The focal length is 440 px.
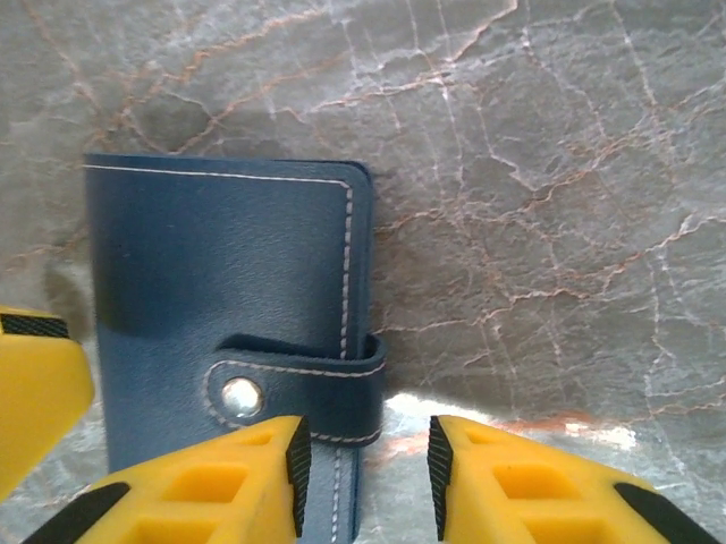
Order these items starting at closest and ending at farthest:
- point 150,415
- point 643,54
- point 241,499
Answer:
point 241,499, point 643,54, point 150,415

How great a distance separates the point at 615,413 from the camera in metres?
0.100

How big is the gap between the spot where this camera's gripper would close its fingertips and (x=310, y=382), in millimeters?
17

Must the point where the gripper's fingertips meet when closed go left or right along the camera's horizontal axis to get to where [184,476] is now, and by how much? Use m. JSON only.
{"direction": "left", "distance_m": 0.029}

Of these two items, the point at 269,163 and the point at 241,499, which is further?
the point at 269,163

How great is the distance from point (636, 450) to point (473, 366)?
41mm

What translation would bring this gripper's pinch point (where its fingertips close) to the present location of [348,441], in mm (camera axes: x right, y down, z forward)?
(-4, 3, 4)

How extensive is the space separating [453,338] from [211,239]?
60 millimetres

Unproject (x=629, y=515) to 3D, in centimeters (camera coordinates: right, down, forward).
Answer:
(3.3, 3.2, 5.6)

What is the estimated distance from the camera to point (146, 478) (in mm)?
65

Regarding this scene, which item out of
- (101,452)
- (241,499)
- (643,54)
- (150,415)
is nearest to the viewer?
(241,499)

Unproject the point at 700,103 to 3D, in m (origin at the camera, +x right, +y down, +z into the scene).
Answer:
(0.064, -0.032, 0.085)

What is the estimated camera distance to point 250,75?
10.9 centimetres

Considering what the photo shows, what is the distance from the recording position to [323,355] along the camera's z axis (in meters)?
0.095

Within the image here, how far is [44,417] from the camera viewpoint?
8.4cm

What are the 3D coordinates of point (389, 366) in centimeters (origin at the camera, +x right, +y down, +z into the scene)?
(0.6, 2.5, 11.4)

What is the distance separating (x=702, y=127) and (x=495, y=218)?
42 mm

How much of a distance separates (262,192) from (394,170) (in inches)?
1.24

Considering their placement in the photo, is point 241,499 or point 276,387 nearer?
point 241,499

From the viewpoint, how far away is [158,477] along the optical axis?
0.065 metres

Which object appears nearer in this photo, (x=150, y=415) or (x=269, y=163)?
(x=269, y=163)

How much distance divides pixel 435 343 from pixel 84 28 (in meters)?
0.126

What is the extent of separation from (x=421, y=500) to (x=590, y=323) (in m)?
0.065

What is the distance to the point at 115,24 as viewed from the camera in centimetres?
11.7

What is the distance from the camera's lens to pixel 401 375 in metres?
0.113

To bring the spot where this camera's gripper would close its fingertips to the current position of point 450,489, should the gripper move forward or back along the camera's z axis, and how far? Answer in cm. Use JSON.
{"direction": "back", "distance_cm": 2.0}

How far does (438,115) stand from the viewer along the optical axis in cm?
9.9
